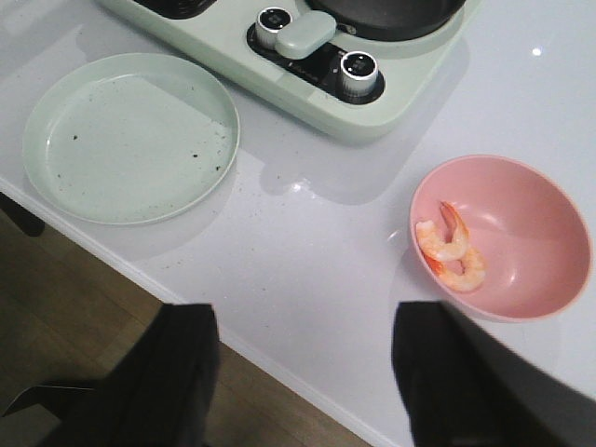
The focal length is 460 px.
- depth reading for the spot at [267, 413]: 1.060 metres
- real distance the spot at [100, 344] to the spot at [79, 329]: 0.068 metres
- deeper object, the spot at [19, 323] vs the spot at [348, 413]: the spot at [19, 323]
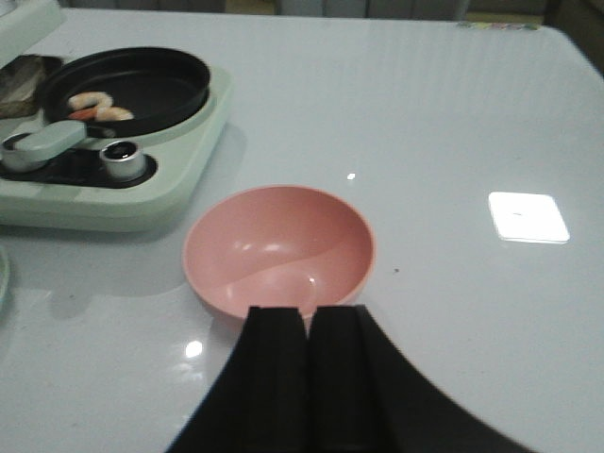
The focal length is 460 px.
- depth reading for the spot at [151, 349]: 0.332 metres
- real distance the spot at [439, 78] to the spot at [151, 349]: 0.532 metres
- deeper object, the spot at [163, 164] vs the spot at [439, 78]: the spot at [439, 78]
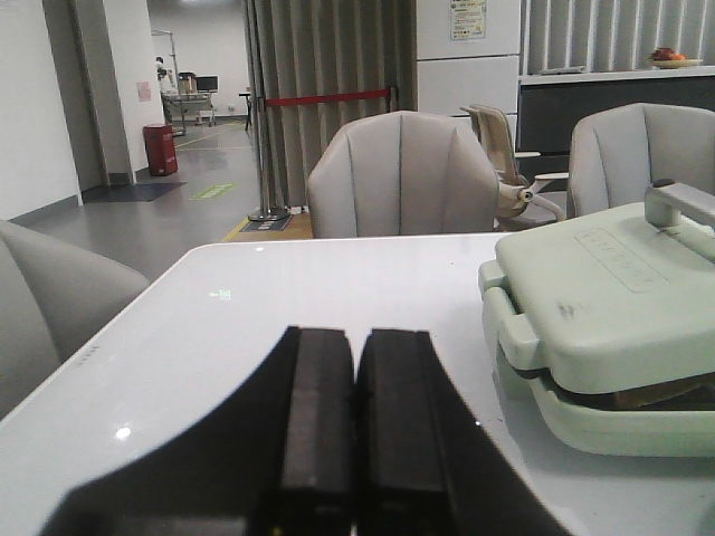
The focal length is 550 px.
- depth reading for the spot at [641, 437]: 0.346 metres
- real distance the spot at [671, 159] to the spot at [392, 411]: 1.493 metres
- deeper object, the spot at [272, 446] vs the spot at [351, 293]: the spot at [351, 293]
